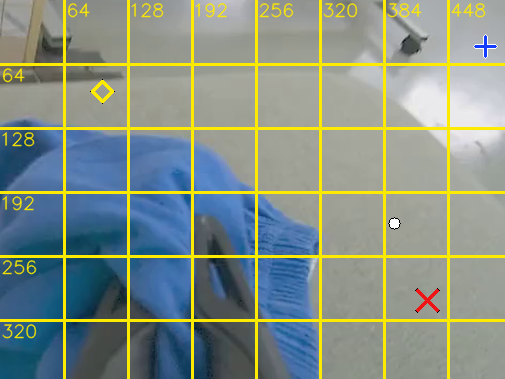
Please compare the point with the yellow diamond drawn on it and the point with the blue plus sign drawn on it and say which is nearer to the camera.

point with the yellow diamond drawn on it

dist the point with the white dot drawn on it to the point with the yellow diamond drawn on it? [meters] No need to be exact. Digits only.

0.3

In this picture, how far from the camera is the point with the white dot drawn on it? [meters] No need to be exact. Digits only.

0.5

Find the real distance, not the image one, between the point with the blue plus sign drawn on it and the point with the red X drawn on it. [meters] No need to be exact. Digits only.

1.8

